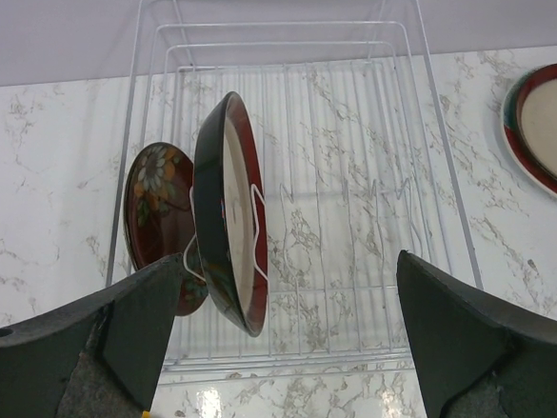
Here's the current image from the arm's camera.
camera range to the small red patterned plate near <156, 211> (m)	0.332
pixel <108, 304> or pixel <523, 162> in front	pixel <108, 304>
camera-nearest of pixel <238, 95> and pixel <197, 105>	pixel <238, 95>
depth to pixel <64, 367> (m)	0.075
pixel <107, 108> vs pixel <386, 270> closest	pixel <386, 270>
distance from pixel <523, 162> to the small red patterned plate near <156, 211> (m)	0.417
